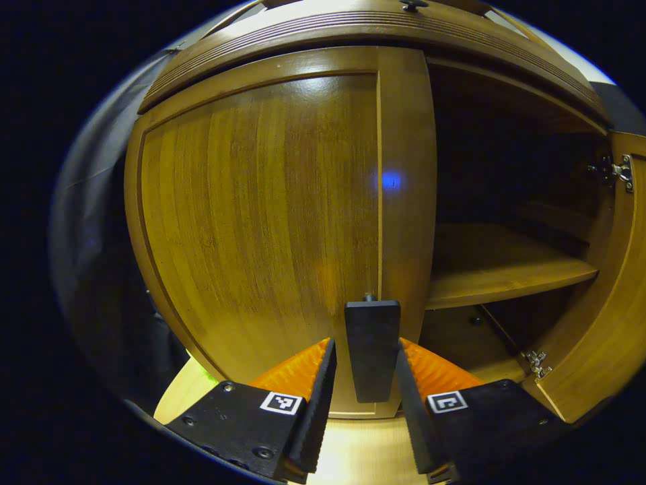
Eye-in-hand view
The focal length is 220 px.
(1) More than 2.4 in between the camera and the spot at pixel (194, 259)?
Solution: Yes
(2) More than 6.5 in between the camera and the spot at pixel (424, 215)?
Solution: No
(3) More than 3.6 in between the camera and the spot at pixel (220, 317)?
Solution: Yes
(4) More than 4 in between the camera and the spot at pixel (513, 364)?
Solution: Yes
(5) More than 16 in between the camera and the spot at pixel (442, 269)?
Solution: No
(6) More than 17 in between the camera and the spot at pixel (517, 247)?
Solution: No
